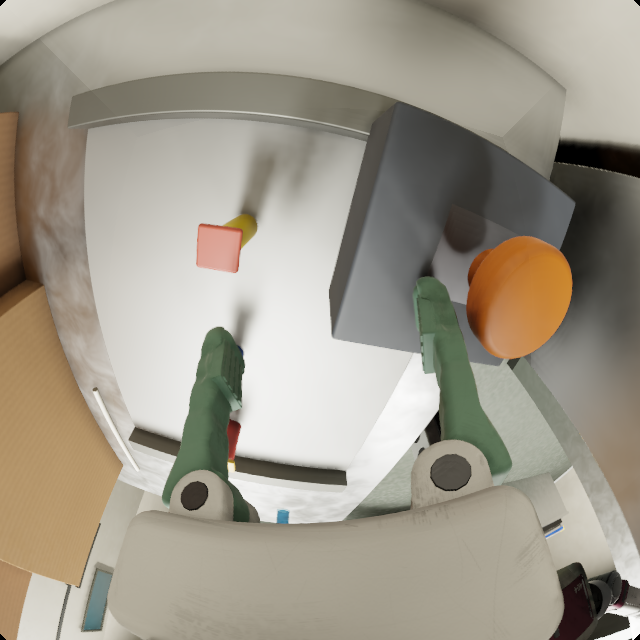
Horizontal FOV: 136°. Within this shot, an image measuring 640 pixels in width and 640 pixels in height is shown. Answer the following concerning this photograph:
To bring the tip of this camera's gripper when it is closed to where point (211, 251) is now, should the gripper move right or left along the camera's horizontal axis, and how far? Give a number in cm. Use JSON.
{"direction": "left", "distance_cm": 6.1}

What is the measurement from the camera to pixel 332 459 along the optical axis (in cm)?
34.9

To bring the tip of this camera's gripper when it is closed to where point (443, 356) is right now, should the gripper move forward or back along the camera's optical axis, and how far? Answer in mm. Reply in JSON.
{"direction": "back", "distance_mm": 53}

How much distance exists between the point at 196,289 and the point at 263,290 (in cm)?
6.0

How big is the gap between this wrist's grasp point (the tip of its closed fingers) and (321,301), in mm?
88

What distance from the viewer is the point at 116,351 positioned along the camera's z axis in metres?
0.253

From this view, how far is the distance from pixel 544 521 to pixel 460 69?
4636 mm

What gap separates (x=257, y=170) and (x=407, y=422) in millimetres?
322

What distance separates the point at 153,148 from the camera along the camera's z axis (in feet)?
0.497

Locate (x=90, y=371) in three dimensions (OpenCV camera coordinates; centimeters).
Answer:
(-32.9, 7.4, 28.5)

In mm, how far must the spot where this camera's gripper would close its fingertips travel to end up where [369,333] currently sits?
25

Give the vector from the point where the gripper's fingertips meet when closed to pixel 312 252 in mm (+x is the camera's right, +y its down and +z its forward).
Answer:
(-7, -54, 64)

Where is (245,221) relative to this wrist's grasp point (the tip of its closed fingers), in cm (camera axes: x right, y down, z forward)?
(-5.1, -6.9, 3.2)

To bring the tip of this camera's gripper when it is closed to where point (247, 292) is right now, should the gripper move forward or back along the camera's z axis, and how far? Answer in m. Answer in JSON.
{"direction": "forward", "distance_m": 0.081}

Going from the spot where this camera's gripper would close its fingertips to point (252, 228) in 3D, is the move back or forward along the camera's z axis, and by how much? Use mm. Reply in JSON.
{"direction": "forward", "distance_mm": 39}

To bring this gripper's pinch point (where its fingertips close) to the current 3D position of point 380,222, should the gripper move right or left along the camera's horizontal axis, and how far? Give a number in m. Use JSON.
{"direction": "right", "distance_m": 0.025}

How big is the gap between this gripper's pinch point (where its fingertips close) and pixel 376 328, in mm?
28

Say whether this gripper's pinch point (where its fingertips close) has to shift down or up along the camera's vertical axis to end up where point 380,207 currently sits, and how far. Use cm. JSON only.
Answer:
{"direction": "up", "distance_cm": 5.1}

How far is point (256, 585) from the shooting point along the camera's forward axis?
27 mm

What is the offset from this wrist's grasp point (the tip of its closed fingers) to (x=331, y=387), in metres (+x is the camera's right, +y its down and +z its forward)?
(0.011, 0.066, 0.136)
